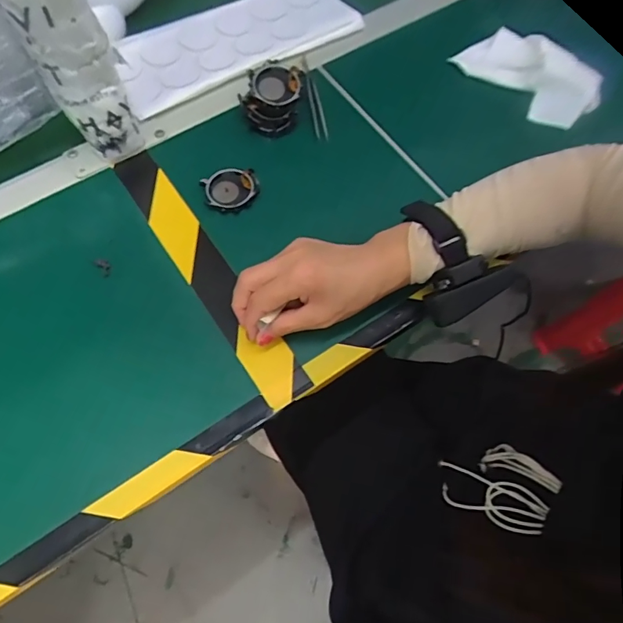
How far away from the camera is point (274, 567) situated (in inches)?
39.13

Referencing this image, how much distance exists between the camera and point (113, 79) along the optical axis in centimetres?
39.2

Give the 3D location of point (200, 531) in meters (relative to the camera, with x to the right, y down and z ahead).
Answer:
(-0.246, 0.487, 1.022)

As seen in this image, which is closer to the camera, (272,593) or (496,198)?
(496,198)

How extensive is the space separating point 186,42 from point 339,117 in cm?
21.0

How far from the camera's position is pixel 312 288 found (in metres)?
0.340

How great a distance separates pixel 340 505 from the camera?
508 millimetres

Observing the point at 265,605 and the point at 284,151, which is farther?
the point at 265,605

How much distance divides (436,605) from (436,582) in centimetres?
2.0

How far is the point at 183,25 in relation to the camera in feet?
1.792

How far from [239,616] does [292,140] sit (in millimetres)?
945

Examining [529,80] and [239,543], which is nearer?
[529,80]

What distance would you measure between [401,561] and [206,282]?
0.347 m

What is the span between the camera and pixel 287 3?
1.822 ft

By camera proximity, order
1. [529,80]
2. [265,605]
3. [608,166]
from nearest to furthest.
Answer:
[608,166] → [529,80] → [265,605]

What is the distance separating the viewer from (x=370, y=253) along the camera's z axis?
1.189ft

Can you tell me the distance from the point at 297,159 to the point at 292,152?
0.041 feet

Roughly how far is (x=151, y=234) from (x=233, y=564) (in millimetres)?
845

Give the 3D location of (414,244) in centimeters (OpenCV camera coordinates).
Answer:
(8.1, -5.3, 36.3)

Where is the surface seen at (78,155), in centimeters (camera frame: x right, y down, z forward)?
(-23.3, -15.6, 46.2)

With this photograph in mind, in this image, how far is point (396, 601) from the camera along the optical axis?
1.512 ft

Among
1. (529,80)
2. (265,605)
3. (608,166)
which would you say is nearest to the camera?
(608,166)

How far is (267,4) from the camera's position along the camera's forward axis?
54.4 centimetres
